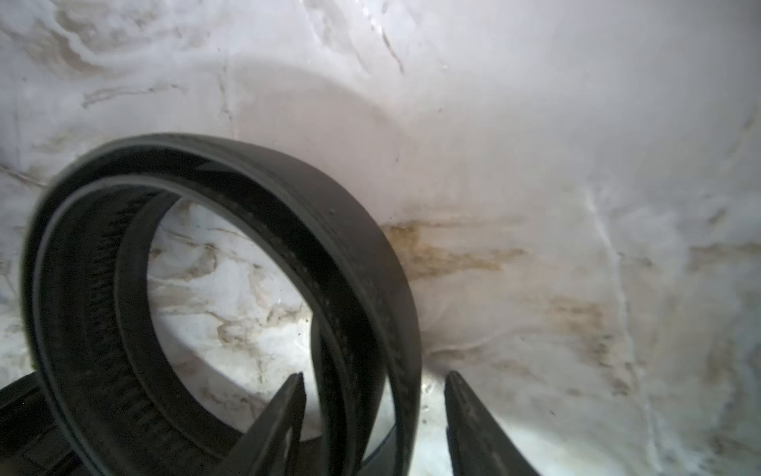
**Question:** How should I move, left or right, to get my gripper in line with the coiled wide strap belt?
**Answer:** left

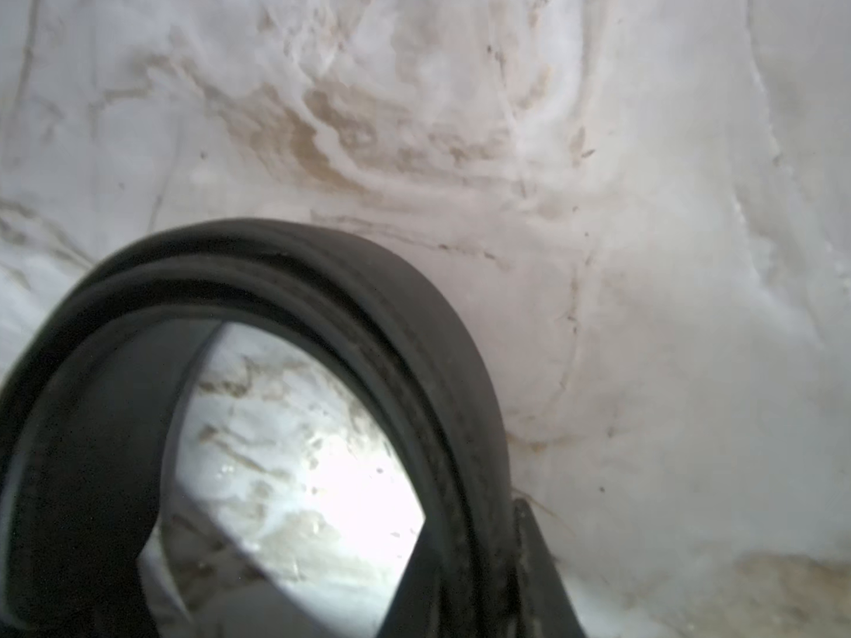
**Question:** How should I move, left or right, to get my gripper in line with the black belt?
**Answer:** left

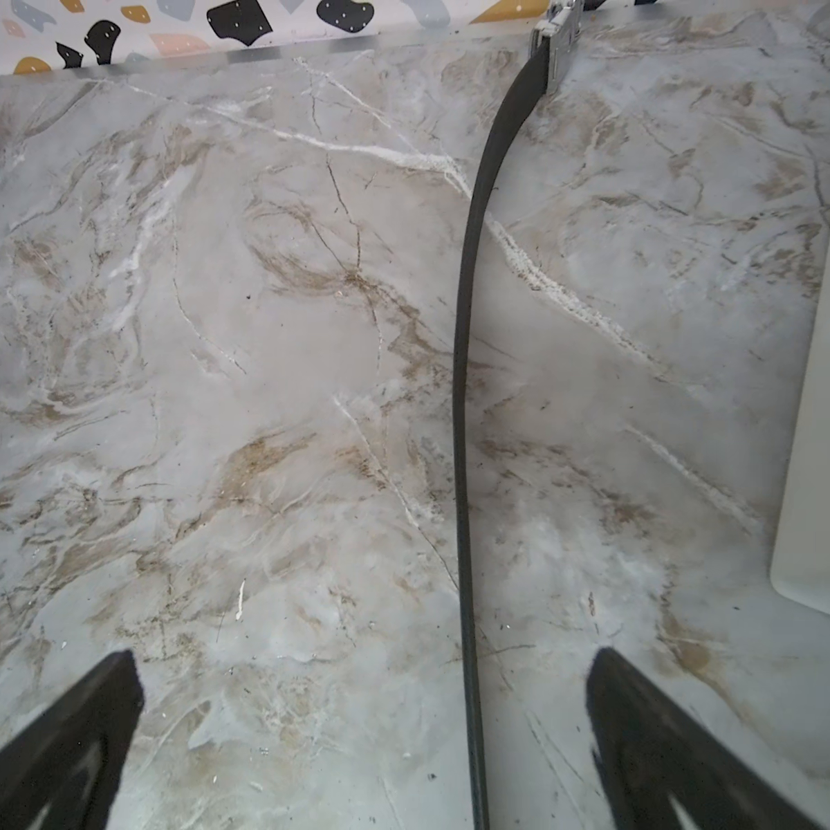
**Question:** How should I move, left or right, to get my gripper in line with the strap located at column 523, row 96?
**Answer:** right

